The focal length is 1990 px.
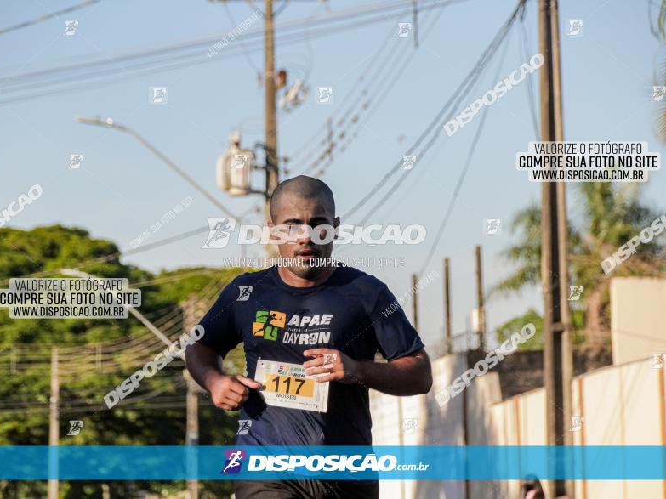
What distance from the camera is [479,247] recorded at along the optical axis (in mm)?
17002

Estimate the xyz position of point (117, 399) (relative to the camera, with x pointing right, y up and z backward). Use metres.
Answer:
(-1.54, -1.08, -14.27)

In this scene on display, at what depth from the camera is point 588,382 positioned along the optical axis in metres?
16.5

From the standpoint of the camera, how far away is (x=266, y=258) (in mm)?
12609

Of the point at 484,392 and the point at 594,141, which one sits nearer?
the point at 594,141

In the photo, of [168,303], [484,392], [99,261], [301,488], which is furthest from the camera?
[168,303]

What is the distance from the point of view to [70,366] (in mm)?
40372

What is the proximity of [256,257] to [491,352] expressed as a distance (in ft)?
10.2

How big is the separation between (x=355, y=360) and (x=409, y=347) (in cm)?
27

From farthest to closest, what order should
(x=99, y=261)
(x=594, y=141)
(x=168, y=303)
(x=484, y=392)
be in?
(x=168, y=303)
(x=99, y=261)
(x=484, y=392)
(x=594, y=141)

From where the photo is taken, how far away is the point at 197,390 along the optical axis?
34.8 m

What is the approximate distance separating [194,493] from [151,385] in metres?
21.5

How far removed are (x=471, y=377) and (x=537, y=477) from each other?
1.77m

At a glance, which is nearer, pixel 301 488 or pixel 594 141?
pixel 301 488

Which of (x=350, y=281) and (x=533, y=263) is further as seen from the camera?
(x=533, y=263)

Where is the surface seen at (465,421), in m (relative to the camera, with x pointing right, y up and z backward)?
(1.50, -1.94, -22.49)

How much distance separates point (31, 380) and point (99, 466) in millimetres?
33183

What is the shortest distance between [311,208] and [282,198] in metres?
0.16

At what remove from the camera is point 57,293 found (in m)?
13.5

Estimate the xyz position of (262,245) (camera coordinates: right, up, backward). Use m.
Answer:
(-0.50, 0.03, -14.18)

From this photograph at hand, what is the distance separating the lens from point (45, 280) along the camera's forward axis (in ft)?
44.8

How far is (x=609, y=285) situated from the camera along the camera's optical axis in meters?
32.0

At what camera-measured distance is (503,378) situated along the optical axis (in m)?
27.2
